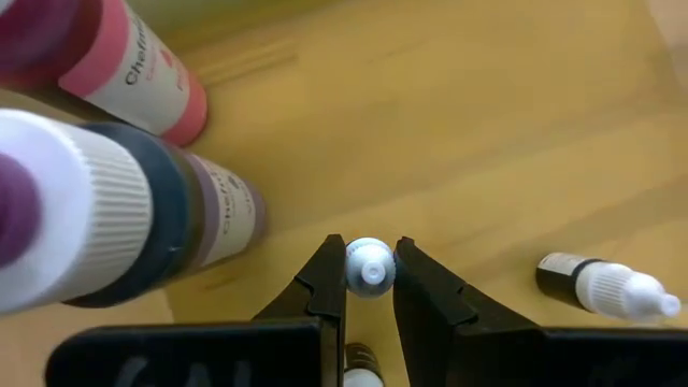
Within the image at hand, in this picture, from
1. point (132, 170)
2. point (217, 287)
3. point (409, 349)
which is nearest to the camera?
point (132, 170)

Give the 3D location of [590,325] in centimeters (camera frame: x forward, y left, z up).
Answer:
(14.3, -10.1, -5.3)

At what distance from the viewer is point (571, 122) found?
5.87 inches

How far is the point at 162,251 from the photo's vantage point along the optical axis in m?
0.062

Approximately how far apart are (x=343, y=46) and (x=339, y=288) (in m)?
0.118

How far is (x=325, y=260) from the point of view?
8.6cm

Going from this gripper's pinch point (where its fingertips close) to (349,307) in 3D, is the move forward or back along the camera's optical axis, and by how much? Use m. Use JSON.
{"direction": "forward", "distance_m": 0.030}

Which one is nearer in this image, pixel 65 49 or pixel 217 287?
pixel 65 49

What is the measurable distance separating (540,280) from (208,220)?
0.128 m

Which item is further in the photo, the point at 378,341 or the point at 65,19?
the point at 378,341

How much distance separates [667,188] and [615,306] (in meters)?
0.081

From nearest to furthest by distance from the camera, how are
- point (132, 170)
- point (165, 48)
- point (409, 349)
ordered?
point (132, 170), point (409, 349), point (165, 48)

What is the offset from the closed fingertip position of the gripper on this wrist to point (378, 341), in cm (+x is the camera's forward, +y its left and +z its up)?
(3.0, -0.3, -3.9)

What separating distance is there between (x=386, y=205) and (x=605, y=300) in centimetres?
8.0

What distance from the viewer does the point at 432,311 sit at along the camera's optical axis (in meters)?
0.068

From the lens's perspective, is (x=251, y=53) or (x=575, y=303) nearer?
(x=575, y=303)

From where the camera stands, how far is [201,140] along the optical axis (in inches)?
5.70

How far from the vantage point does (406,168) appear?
150 mm

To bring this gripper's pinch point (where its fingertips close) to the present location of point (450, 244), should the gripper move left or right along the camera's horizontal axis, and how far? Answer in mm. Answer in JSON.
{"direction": "right", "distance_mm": 33}

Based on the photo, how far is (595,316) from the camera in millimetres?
142

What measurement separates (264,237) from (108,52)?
0.083 meters

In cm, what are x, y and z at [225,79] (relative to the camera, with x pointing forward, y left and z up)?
(15.0, 5.3, 5.1)

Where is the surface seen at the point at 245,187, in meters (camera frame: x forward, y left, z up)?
(0.119, 0.035, 0.003)

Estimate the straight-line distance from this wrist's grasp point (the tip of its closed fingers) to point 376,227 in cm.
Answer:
3.5

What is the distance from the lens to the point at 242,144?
14.8 centimetres

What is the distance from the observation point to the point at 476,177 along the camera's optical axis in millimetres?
148

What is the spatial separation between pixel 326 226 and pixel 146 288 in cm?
8.6
